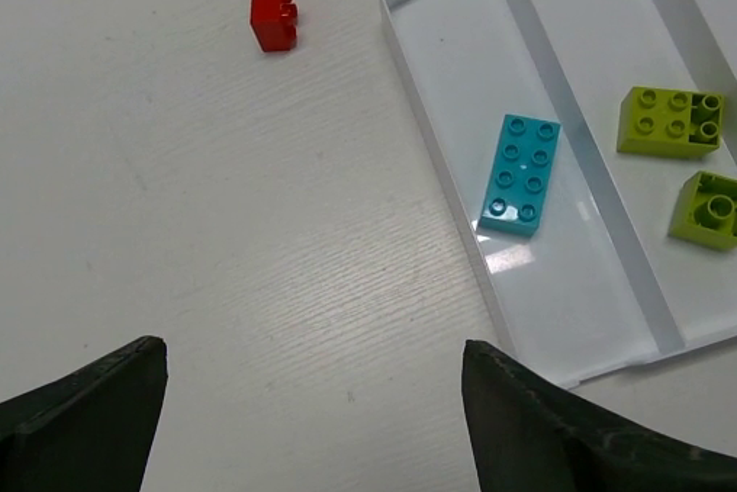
Straight-line distance, the cyan lego at column 523, row 174 to the red lego at column 274, row 13: 17.9 cm.
Measured across, the cyan lego at column 523, row 174 comes to 3.2 cm.
Lengthwise, the cyan lego at column 523, row 174 comes in at around 6.7 cm.
Relative to the camera, the cyan lego at column 523, row 174 sits at a depth of 31.7 cm.
